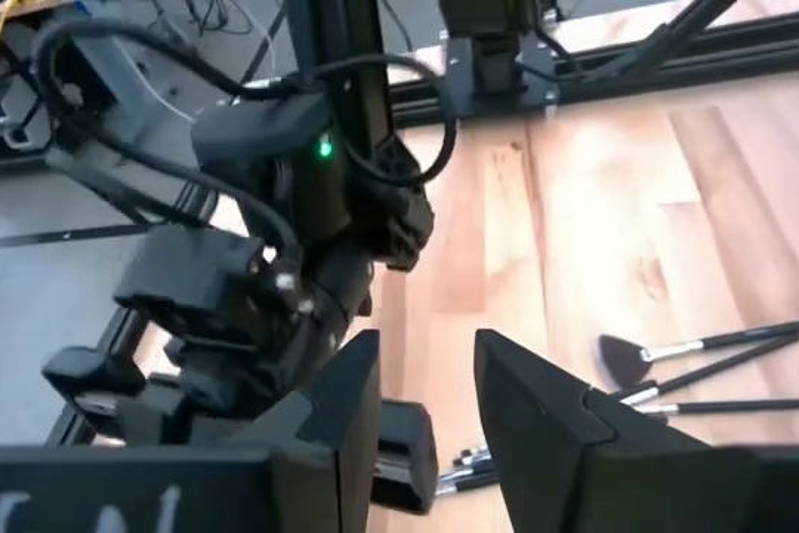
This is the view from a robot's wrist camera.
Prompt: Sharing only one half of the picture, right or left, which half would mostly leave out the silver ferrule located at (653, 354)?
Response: Left.

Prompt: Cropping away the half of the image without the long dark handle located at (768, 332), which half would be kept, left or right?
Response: Right.

